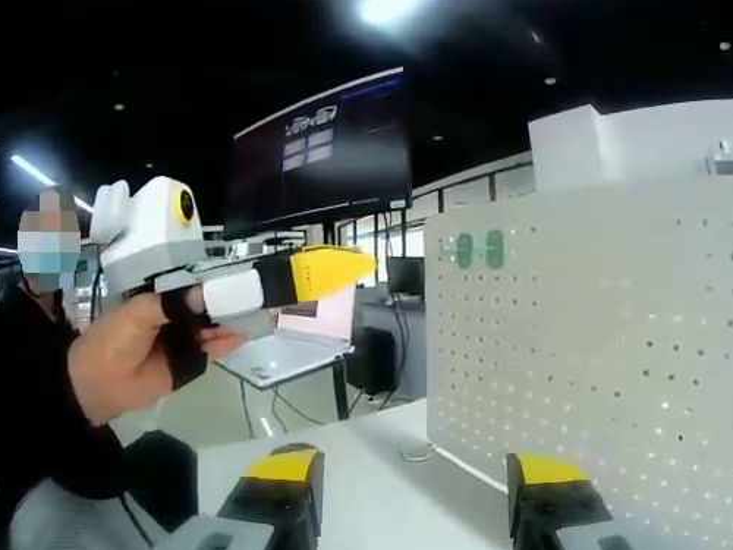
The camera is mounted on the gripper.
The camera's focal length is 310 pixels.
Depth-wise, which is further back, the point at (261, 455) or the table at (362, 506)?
the point at (261, 455)
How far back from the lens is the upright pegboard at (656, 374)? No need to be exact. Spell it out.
six inches
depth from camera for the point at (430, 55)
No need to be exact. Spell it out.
seventy-eight inches
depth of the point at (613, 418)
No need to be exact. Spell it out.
eight inches
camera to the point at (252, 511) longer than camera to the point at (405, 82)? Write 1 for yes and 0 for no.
0
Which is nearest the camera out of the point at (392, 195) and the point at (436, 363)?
the point at (436, 363)
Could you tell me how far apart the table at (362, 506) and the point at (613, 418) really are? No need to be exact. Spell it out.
twelve inches
